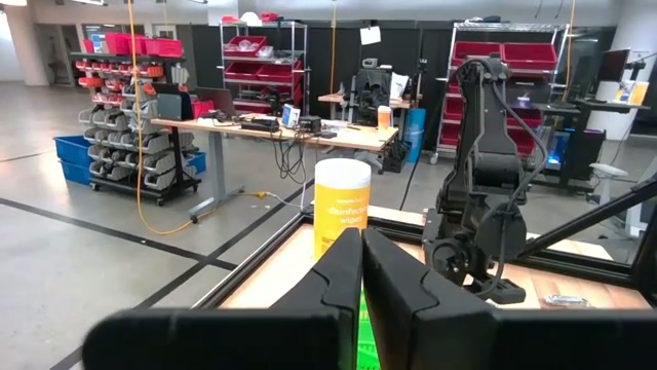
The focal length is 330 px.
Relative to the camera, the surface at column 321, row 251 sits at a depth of 25.7 inches.
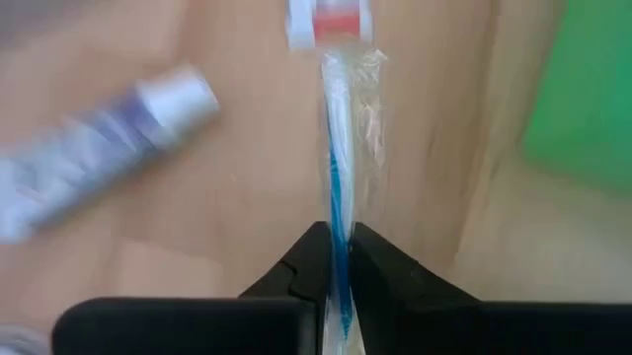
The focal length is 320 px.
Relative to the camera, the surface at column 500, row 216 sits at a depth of 5.2 inches.
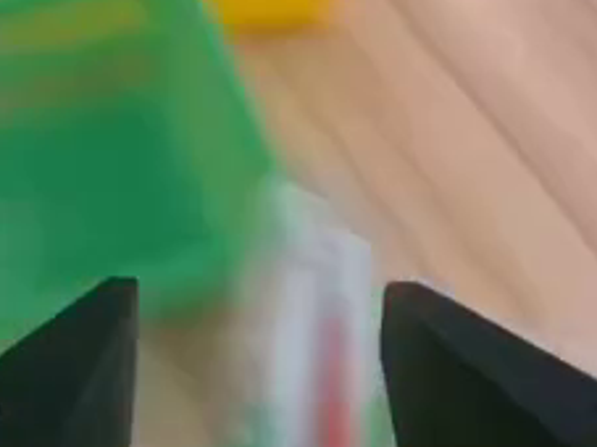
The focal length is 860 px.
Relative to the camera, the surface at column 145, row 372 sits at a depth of 10.4 inches.
